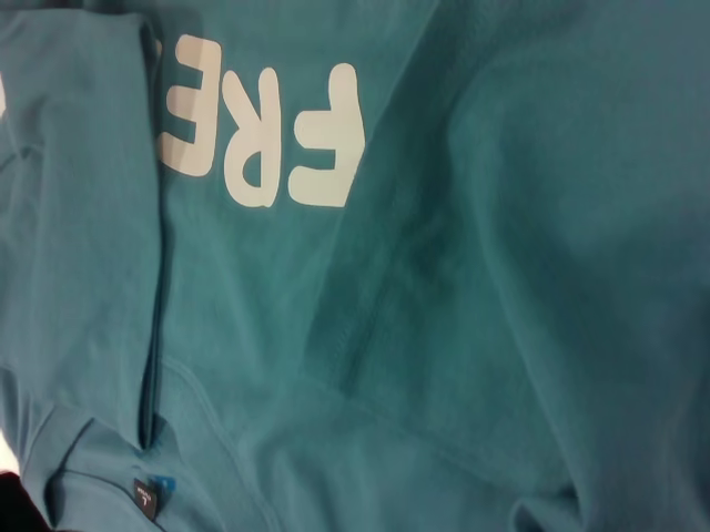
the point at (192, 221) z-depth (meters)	0.27
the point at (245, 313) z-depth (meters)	0.26
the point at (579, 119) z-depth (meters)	0.17
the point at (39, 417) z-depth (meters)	0.35
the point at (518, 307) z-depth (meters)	0.18
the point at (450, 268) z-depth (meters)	0.19
